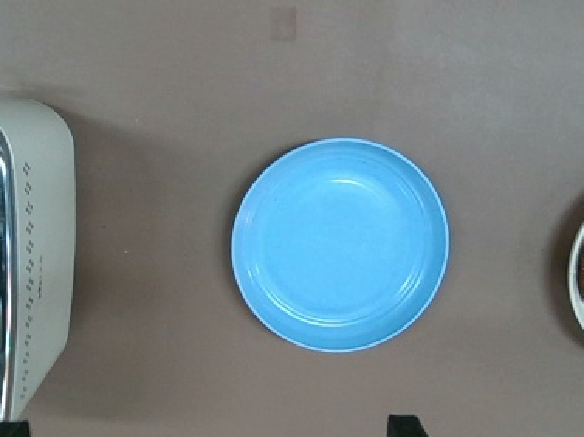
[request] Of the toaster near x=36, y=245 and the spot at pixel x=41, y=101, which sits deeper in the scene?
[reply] the spot at pixel x=41, y=101
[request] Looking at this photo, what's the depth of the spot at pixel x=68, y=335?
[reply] 55.5 cm
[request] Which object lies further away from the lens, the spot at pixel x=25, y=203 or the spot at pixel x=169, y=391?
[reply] the spot at pixel x=169, y=391
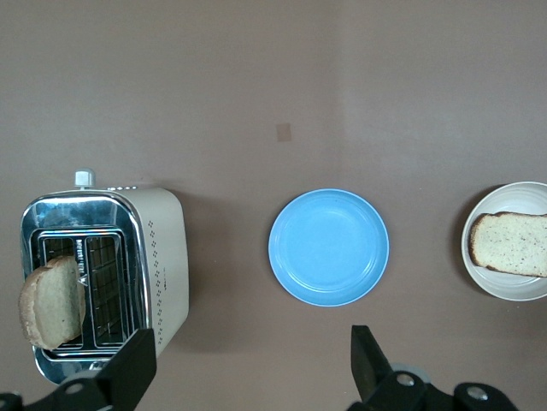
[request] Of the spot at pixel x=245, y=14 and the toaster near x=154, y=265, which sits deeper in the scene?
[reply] the spot at pixel x=245, y=14
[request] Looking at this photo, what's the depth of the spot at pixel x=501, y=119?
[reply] 54.1 cm
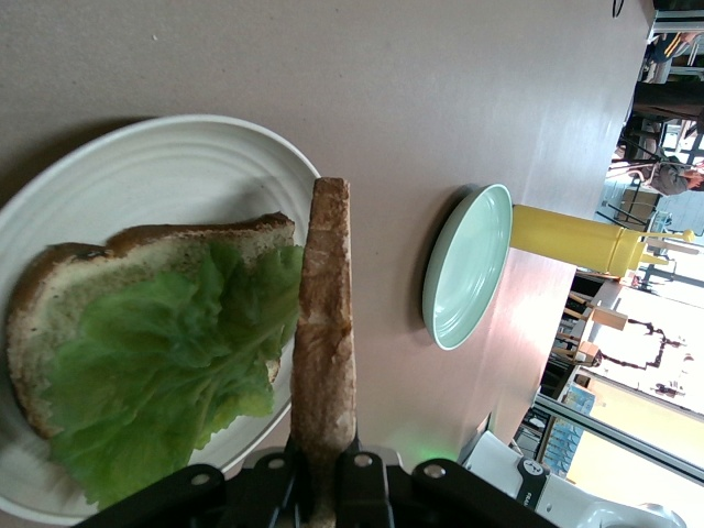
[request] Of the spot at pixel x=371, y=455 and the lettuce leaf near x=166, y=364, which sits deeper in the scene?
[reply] the lettuce leaf near x=166, y=364
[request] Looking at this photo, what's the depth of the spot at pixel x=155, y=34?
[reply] 17.3 cm
